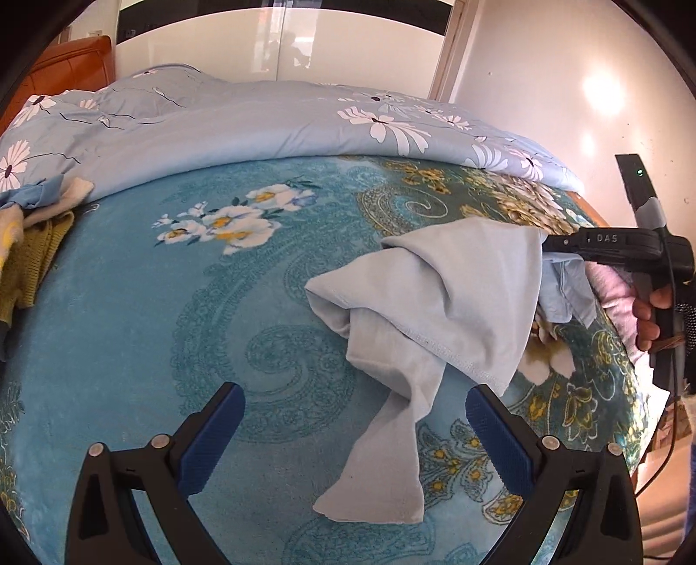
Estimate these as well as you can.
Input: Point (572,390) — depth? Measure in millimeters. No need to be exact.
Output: Roughly 210 mm.
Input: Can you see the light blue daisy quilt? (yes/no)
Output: Yes.
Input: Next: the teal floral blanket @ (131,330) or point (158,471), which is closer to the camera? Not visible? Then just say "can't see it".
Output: Point (158,471).
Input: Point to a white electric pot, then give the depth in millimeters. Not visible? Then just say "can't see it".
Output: can't see it
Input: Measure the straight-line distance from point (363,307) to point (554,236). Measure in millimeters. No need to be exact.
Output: Roughly 210 mm.
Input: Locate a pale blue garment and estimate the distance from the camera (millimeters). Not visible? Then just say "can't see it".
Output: (435,304), 192 mm
